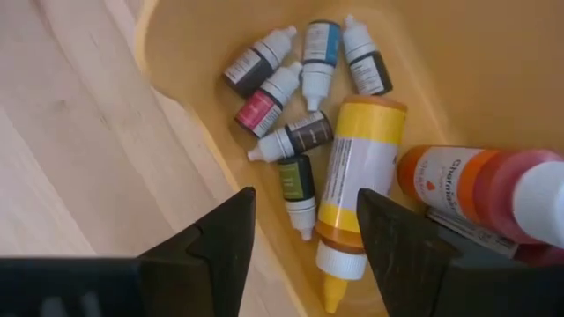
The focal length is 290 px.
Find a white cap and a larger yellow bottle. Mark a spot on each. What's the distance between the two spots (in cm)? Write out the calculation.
White cap: at (539, 188), depth ≈ 8.4 cm
Larger yellow bottle: at (371, 119), depth ≈ 13.9 cm
Offset in the image plane ≈ 4.3 cm
Depth offset = 13.9 - 8.4 = 5.5 cm
Straight-line distance = sqrt(offset in the image plane^2 + depth offset^2) = sqrt(4.3^2 + 5.5^2) = 7.0 cm
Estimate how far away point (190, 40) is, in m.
0.116
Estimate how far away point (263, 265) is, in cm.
17.9
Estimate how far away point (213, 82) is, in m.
0.152
